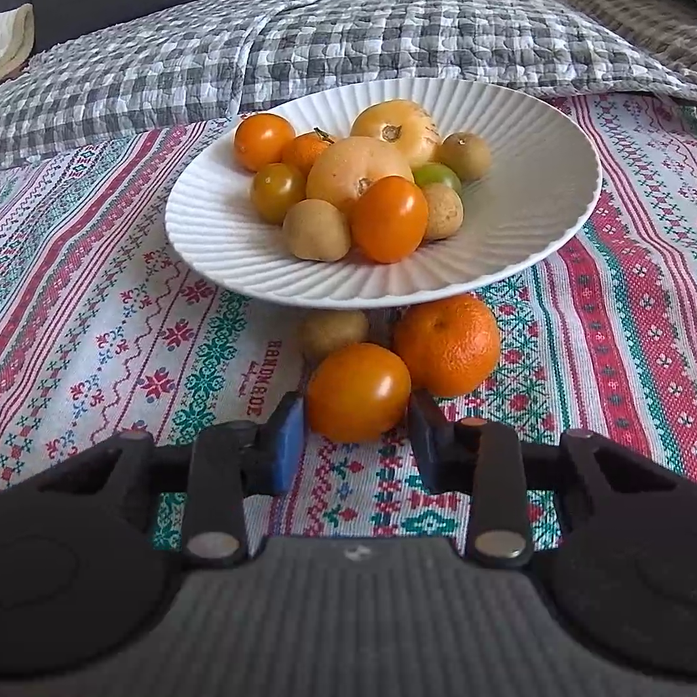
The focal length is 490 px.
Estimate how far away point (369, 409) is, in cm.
14.9
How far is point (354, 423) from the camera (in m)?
0.150
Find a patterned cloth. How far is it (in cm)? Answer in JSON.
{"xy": [30, 318], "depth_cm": 23.9}
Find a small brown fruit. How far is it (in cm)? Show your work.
Pixel: (333, 332)
Opposite edges: (301, 343), (366, 315)
Size in pixels = √((366 - 301)² + (343 - 315)²) = 71 px
Real size ≈ 2.7 cm
Distance = focal length × real size / size in pixels = 490 × 2.7 / 71 = 18.6 cm
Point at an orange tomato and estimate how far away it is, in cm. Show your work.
Pixel: (359, 401)
Opposite edges: (356, 342), (361, 443)
Size in pixels = √((361 - 356)² + (443 - 342)²) = 101 px
Real size ≈ 3.3 cm
Distance = focal length × real size / size in pixels = 490 × 3.3 / 101 = 16.0 cm
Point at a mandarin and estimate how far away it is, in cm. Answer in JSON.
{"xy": [447, 344], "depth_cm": 16.1}
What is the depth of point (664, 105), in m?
0.306
